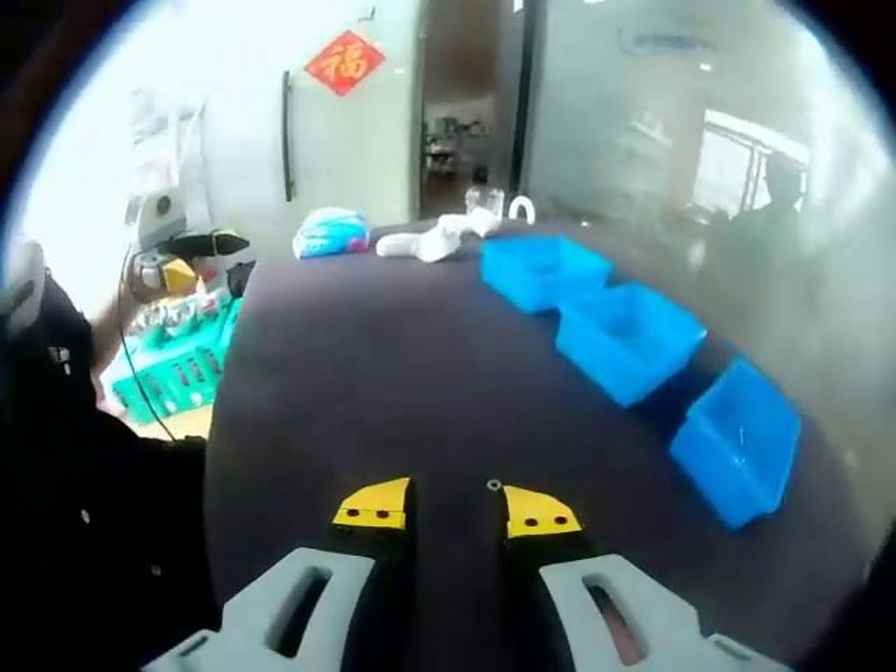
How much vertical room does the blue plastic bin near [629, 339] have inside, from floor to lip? 47 millimetres
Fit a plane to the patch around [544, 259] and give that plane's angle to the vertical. 22°
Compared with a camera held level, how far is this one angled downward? 37°
